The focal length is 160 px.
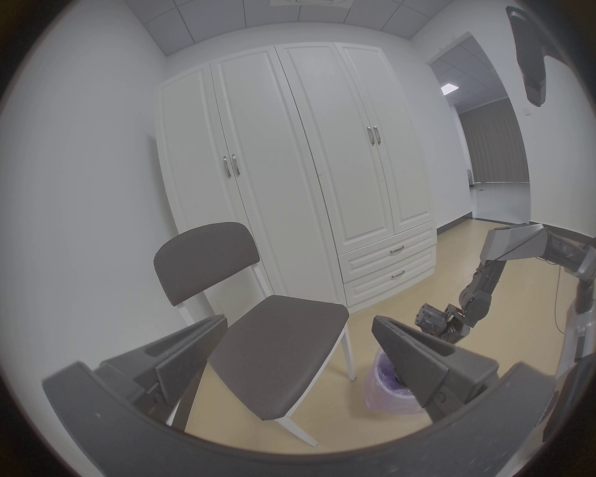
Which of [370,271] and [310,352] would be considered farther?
[370,271]

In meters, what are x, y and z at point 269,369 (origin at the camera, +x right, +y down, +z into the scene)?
(-0.069, 0.312, 0.319)

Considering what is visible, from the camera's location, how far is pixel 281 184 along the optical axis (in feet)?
2.523

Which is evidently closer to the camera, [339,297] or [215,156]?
[215,156]

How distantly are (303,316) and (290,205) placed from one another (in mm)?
523

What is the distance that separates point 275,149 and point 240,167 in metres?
0.194

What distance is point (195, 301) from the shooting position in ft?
3.132

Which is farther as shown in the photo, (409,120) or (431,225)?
(431,225)

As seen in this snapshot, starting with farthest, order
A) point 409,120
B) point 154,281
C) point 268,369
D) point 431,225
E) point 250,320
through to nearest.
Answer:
point 431,225 → point 409,120 → point 154,281 → point 250,320 → point 268,369

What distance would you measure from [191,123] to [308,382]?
3.771ft

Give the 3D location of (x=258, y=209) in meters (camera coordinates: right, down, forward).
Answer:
(-0.197, -0.149, 0.778)

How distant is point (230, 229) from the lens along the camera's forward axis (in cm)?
59.7

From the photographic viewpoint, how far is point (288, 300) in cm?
60.7

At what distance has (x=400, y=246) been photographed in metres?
0.919

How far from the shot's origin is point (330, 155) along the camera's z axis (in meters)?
0.768

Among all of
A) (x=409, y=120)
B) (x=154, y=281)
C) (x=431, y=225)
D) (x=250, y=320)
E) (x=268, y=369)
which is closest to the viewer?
(x=268, y=369)

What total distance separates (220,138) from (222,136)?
17mm

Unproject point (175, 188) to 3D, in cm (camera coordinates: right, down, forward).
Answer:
(-63.8, -26.5, 69.6)

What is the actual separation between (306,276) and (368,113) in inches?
40.13

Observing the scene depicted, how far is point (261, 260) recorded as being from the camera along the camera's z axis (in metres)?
0.832

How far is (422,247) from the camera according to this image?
0.952 m

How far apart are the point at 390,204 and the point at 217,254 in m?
0.941

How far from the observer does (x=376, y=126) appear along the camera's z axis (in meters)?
0.759
